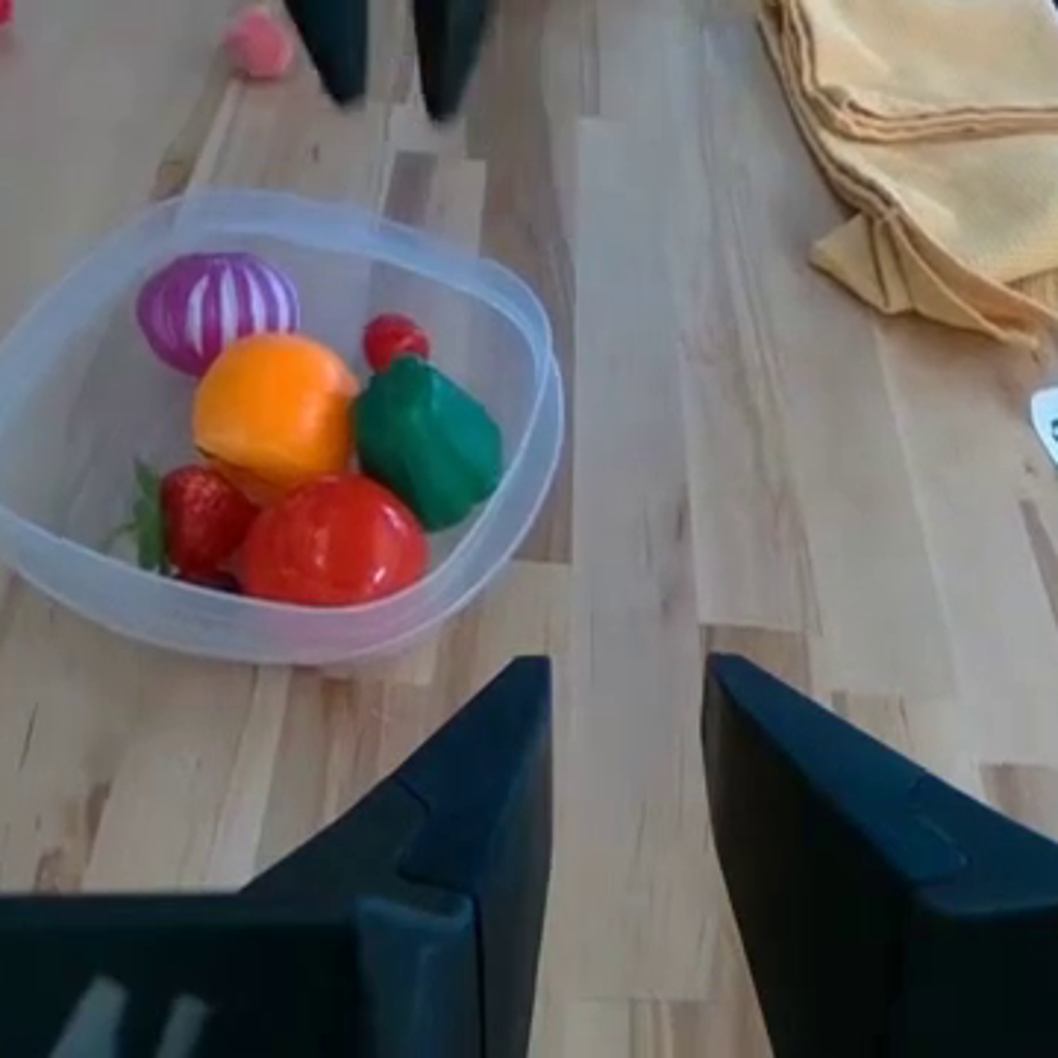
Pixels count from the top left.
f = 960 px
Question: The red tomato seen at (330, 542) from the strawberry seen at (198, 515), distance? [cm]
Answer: About 4.9 cm, straight-line.

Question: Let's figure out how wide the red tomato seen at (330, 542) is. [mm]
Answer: About 54 mm across.

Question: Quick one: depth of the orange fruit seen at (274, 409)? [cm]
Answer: 29.0 cm.

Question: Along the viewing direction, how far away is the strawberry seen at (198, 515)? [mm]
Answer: Depth: 293 mm.

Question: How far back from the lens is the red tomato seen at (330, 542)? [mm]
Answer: I'd say 276 mm.

